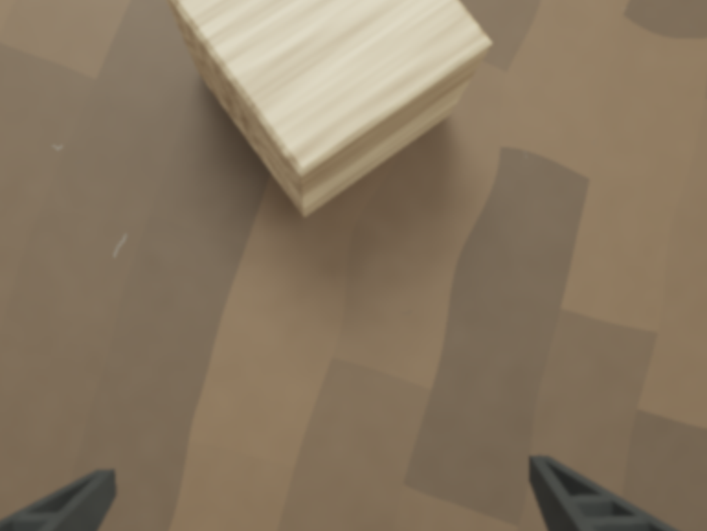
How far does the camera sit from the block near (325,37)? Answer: 6.0in
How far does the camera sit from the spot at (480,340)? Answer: 7.9in
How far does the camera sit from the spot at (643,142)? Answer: 8.3in
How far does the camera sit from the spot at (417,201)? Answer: 8.1in
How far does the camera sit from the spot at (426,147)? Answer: 8.1in
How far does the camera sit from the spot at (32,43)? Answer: 8.0in
